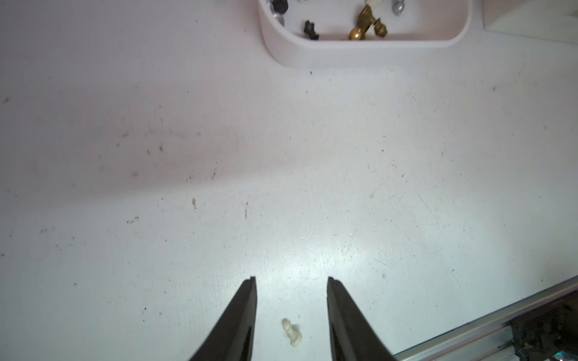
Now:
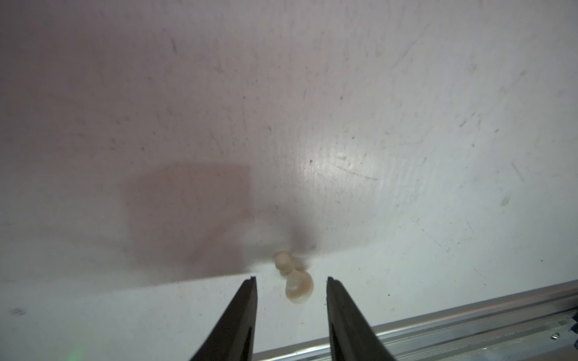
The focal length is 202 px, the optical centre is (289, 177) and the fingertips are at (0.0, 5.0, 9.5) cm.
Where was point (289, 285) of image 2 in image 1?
[291, 337]
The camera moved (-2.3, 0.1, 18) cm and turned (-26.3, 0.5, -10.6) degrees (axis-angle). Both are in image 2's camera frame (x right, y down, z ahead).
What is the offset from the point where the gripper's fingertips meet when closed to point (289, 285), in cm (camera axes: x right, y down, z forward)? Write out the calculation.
In image 1: (291, 337)
Lens distortion: small, but non-square pixels can throw off triangulation
Depth by eye ≈ 10.4 cm
Right of the camera ≈ 0.0 cm
Down from the camera ≈ 5.2 cm
Offset = (right, down, depth) - fingertips = (0.0, 5.2, 10.4) - (0.0, 5.0, 9.5) = (0.0, 0.2, 0.9) cm
Between the fingers? maybe
